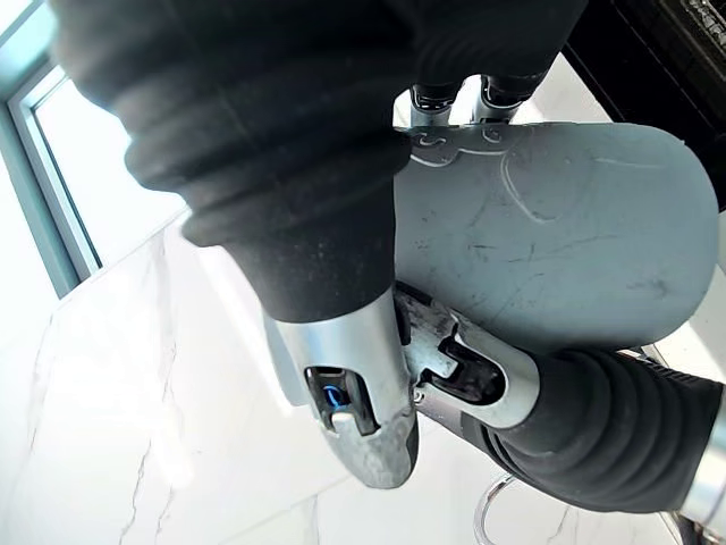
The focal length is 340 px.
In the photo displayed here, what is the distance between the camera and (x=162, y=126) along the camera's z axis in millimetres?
47

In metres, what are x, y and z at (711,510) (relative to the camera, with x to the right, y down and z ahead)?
(0.103, 0.065, 0.094)

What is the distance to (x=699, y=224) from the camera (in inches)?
3.50

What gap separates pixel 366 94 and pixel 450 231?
0.205 feet

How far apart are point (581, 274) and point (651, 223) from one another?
2.2cm

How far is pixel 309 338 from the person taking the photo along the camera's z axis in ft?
0.220

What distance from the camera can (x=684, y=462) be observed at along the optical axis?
9.5 centimetres

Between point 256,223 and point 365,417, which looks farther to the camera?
point 365,417

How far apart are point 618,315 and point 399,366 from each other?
6.7cm

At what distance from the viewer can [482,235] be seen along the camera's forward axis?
0.326 feet

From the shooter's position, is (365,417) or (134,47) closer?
(134,47)

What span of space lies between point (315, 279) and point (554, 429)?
3.22 inches

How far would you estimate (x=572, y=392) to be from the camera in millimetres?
95

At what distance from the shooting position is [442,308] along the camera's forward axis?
0.091m

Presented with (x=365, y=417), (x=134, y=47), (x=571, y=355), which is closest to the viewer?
(x=134, y=47)

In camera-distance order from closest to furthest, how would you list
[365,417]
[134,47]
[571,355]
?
[134,47] < [365,417] < [571,355]

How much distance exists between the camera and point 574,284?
9.5 cm

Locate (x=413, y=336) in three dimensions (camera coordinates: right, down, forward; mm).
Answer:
(14, 12, 83)

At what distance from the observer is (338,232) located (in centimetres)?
5.3

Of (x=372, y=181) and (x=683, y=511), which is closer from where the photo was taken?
(x=372, y=181)

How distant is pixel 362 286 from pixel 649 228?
0.279 ft

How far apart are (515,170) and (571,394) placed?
2.55 inches

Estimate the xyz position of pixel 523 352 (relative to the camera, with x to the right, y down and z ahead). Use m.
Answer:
(0.048, 0.019, 0.097)
